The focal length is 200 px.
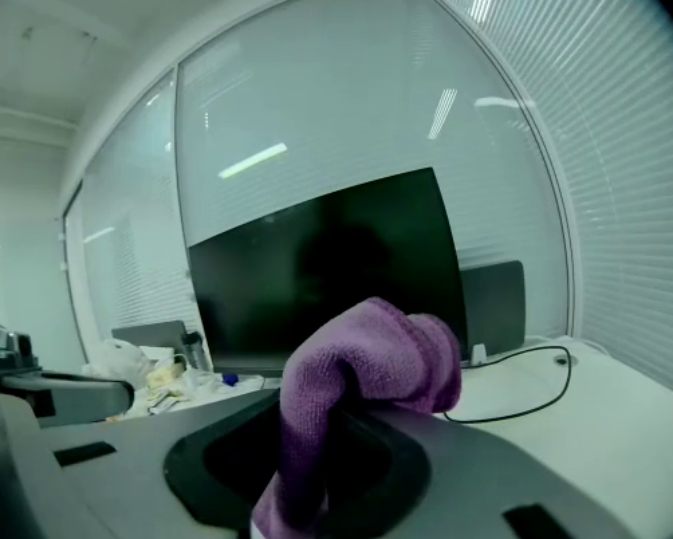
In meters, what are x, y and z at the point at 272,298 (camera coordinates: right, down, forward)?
(-0.136, 0.062, 0.415)

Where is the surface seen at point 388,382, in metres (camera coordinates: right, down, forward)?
(0.022, 0.046, 0.076)

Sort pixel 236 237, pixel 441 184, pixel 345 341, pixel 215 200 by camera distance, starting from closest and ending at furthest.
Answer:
1. pixel 345 341
2. pixel 236 237
3. pixel 441 184
4. pixel 215 200

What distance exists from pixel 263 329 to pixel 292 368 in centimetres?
38.4

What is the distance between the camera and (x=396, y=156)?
0.522m

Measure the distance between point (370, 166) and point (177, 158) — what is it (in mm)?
768

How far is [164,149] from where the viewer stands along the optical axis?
2.103 ft

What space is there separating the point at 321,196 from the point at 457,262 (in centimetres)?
28.5

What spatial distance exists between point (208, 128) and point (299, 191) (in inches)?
19.63

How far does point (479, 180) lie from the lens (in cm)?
48.8

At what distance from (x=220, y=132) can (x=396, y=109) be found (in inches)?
23.68

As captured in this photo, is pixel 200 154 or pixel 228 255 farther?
pixel 200 154

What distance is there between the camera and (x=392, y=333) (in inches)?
3.33

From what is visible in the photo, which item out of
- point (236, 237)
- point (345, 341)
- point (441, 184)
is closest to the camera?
point (345, 341)

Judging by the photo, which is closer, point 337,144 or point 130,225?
point 337,144

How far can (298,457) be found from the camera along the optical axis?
0.233ft

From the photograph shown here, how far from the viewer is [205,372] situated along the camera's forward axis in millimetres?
574

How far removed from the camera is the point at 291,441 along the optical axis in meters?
0.071

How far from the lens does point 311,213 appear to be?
39.8cm

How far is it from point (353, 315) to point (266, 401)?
0.179 feet

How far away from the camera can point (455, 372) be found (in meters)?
0.097

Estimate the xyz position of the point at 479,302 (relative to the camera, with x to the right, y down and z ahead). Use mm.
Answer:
(364, 77, 469)

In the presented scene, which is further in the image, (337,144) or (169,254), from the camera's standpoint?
(169,254)
